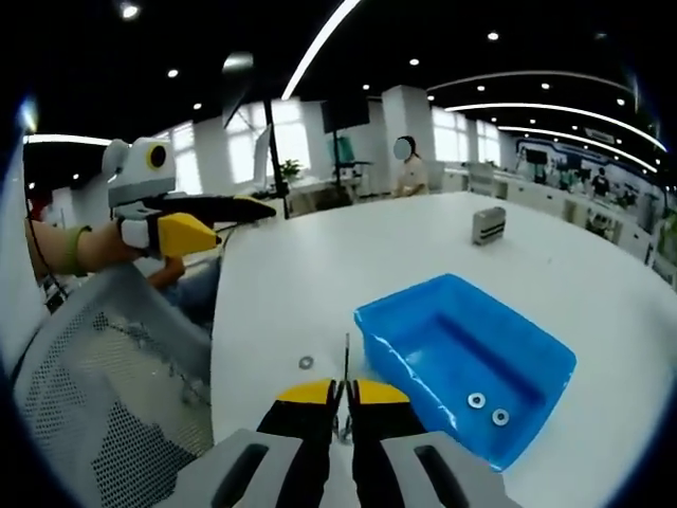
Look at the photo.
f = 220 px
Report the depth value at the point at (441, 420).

0.10 metres.

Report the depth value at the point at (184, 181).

3.14 metres.

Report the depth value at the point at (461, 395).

0.14 metres.

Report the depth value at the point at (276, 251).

0.48 metres.

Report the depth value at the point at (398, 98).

3.02 metres.

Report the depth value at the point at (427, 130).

3.37 metres.

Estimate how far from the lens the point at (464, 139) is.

4.38 metres.

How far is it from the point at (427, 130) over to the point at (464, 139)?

2.02 metres.

